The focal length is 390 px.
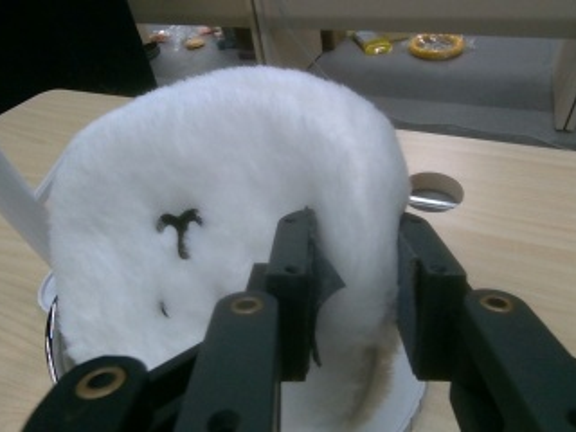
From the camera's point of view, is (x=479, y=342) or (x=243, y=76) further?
(x=243, y=76)

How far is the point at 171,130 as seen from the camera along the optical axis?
123 mm

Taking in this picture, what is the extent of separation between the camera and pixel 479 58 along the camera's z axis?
74.04 inches

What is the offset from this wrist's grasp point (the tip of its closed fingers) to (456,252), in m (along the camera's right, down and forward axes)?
(0.099, 0.019, 0.148)

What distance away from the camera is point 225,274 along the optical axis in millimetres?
122

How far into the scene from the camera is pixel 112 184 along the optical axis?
0.459 feet

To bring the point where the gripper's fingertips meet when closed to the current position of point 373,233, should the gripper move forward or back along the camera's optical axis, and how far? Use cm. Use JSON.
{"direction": "back", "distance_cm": 2.8}

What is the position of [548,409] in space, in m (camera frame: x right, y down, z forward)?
(0.031, 0.023, 0.045)

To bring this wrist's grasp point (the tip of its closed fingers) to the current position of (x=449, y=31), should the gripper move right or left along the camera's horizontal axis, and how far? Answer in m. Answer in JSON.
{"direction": "right", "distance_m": 0.557}

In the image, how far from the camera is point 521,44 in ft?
6.346

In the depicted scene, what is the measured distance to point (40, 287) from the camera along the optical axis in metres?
0.291

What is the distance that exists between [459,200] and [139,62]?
52.06 inches

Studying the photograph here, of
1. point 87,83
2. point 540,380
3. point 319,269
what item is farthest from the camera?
point 87,83

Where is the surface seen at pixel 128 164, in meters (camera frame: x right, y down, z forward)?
(-0.053, -0.017, 0.135)

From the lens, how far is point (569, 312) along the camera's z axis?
0.711 feet

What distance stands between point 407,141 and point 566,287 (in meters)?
0.185

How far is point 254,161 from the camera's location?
113 mm

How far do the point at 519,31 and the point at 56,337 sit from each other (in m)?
1.544

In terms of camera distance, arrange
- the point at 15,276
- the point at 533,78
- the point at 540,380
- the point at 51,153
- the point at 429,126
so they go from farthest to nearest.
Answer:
the point at 533,78, the point at 429,126, the point at 51,153, the point at 15,276, the point at 540,380

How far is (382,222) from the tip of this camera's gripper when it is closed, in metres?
0.028

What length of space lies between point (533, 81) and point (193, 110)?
6.489 feet

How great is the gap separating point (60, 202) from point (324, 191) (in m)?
0.115

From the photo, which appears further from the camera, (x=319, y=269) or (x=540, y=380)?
(x=319, y=269)

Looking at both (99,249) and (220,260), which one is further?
(99,249)

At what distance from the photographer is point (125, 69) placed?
4.368 feet

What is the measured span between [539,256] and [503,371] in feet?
0.783

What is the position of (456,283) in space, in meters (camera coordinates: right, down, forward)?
(0.031, 0.013, 0.071)
